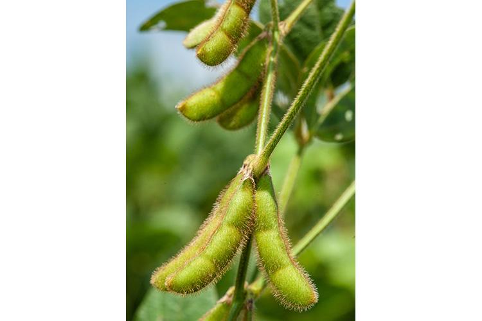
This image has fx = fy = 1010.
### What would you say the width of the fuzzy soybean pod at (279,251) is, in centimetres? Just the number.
1.1

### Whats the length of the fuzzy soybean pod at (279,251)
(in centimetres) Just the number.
4.4

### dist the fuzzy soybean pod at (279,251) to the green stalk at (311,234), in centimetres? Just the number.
7.2

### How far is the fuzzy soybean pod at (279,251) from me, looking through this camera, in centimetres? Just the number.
32.6

